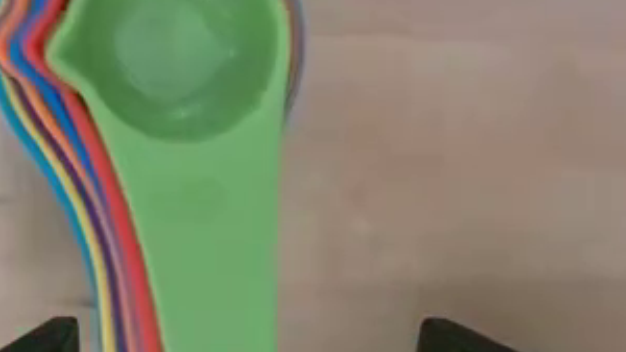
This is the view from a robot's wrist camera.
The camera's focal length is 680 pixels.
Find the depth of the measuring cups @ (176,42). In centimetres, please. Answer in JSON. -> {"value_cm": 16.3}
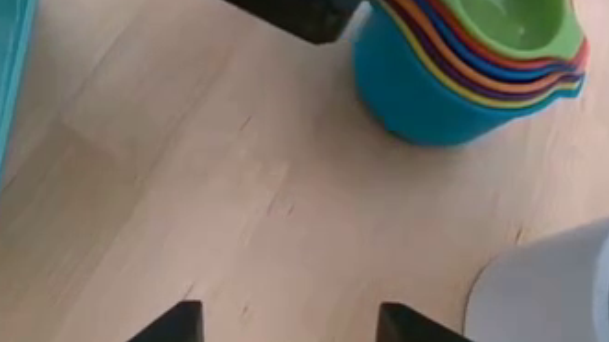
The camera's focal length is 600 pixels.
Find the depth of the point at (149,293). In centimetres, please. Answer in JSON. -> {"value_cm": 22.6}
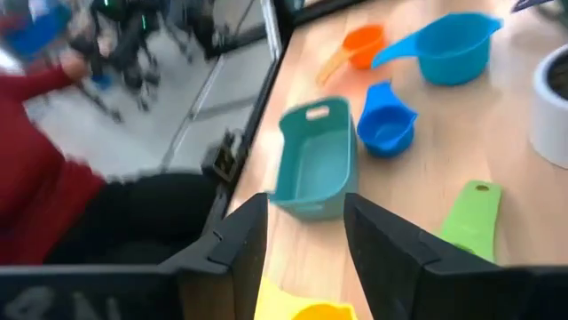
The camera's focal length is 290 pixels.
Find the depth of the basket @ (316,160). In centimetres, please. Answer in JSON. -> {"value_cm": 40.9}
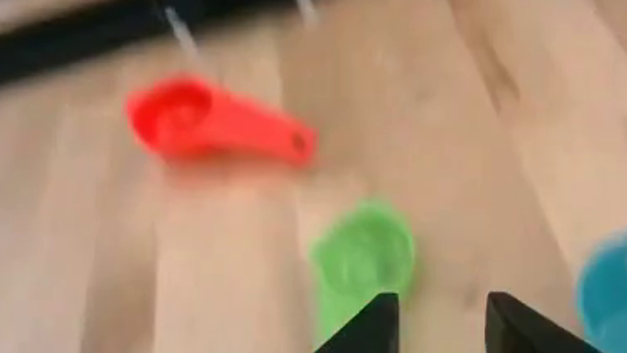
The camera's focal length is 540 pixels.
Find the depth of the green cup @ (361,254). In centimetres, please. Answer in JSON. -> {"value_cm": 28.9}
